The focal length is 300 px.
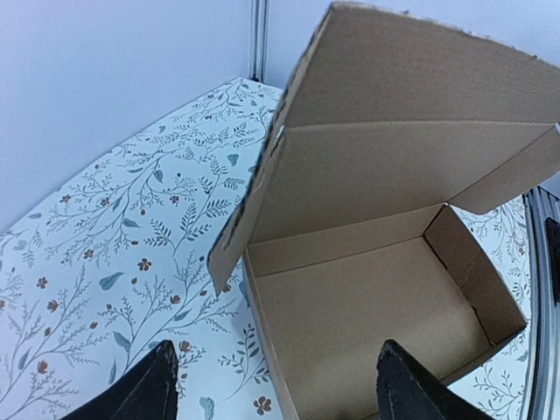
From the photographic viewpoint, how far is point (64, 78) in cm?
32.6

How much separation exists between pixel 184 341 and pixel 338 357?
0.497 feet

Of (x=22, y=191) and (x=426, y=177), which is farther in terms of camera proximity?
(x=22, y=191)

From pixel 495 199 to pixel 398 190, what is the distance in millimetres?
167

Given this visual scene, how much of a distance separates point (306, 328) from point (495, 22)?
23.45 inches

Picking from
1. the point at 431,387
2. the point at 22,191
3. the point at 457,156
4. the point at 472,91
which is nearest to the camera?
the point at 431,387

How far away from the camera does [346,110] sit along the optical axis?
0.342ft

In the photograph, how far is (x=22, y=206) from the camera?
1.122ft

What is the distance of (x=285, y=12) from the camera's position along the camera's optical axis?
593 millimetres

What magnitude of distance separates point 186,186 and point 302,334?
0.255 m

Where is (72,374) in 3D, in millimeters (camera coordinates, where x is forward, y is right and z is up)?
(218, -206, -169)

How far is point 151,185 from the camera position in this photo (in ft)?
1.334

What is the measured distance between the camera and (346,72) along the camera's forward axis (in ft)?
0.265

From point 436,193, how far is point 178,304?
0.950 ft

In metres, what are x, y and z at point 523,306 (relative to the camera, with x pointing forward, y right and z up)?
(0.298, 0.341, -0.140)

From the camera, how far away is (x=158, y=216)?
368mm

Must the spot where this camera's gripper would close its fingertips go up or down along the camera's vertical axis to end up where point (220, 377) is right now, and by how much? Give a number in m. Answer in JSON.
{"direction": "down", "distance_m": 0.107}

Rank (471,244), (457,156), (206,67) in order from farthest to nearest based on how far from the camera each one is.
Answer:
(206,67) → (471,244) → (457,156)

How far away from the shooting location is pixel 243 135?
1.663 feet

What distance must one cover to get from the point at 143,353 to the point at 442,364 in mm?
308

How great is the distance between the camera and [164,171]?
0.430 metres

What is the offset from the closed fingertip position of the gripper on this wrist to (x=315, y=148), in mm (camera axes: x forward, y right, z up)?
(37, 17, 78)

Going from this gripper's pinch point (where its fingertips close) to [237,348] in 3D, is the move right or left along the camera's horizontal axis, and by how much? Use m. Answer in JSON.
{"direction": "left", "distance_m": 0.038}

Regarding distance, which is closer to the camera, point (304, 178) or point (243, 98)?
point (304, 178)

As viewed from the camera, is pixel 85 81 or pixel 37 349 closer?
pixel 37 349

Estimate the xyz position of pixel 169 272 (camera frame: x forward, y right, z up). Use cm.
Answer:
(31.4, -12.1, -7.5)

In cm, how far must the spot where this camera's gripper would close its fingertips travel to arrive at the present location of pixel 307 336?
20.2
